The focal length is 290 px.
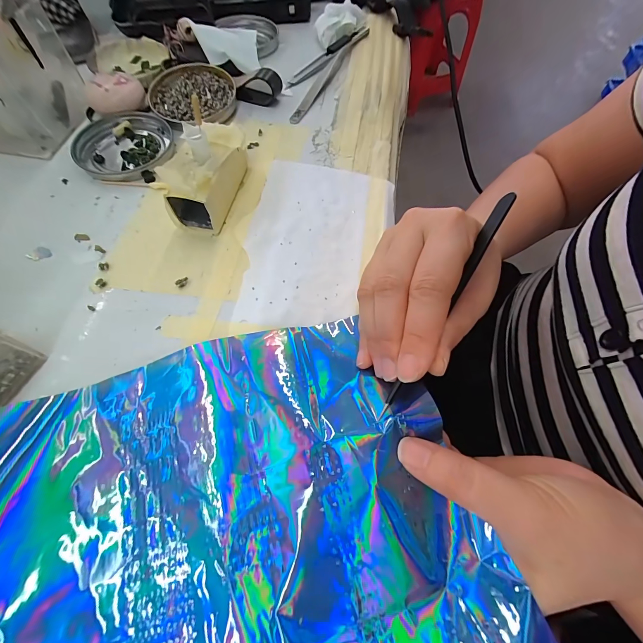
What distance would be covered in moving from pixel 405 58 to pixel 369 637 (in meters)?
0.496

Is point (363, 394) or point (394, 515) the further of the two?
point (363, 394)

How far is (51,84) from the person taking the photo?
24.8cm

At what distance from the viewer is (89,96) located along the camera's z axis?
0.853 feet

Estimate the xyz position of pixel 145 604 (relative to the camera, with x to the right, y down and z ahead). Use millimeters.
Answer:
(-75, 121, 125)

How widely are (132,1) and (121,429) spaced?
46.2cm

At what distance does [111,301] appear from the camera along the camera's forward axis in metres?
0.194

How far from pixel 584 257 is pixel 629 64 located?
2364 millimetres

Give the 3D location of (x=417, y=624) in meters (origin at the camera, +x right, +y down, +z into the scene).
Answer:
(0.040, 0.125, 0.121)

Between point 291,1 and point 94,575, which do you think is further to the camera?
point 291,1

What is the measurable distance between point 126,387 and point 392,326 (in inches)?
6.00

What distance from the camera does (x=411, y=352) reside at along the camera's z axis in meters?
0.137

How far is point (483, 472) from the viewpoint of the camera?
12.7 cm

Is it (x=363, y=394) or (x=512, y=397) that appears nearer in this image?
(x=363, y=394)

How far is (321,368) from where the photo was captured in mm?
167

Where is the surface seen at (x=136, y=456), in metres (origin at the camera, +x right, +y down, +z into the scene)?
(-0.095, 0.069, 0.150)

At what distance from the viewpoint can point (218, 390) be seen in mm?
154

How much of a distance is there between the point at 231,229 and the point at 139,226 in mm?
69

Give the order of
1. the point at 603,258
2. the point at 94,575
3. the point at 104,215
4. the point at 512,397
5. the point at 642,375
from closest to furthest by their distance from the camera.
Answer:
the point at 94,575 → the point at 642,375 → the point at 603,258 → the point at 104,215 → the point at 512,397

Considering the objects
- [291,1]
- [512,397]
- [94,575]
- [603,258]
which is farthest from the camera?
[291,1]

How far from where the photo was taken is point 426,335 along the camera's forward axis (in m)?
0.135

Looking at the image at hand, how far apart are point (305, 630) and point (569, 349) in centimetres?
21.5

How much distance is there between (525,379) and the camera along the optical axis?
24.3 centimetres
